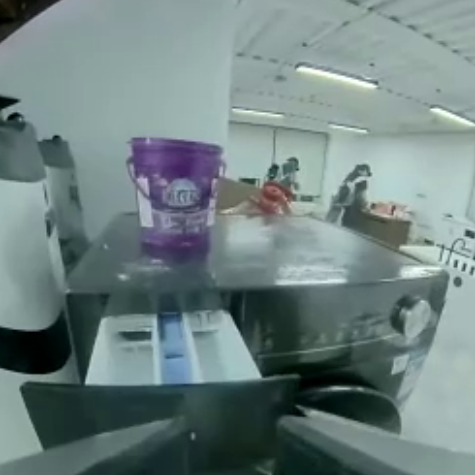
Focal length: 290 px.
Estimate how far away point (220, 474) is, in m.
0.225
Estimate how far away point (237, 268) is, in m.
0.410
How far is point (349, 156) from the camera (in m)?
6.338
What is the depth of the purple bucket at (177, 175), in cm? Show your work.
Real span ~ 13.8 cm
Opposite edges: (136, 195), (216, 195)
Span in the image = 216 - 136 = 80 px
Distance from the camera = focal length * real span / span in the image = 290 * 13.8 / 80 = 50.0 cm
